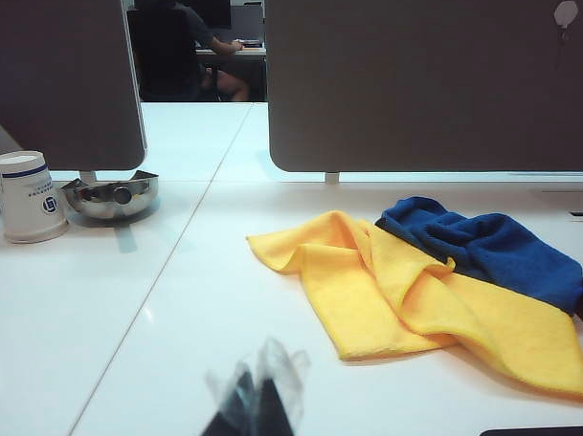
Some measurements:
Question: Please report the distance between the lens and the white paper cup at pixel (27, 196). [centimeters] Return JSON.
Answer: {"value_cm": 51.4}

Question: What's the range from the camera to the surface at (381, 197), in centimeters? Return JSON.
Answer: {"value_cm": 65.3}

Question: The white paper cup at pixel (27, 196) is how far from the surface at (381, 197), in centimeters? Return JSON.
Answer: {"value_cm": 46.6}

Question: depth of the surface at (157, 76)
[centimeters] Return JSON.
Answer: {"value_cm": 306.4}

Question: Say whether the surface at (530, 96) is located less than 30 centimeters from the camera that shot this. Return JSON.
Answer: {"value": false}

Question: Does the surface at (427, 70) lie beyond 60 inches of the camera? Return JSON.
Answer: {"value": false}

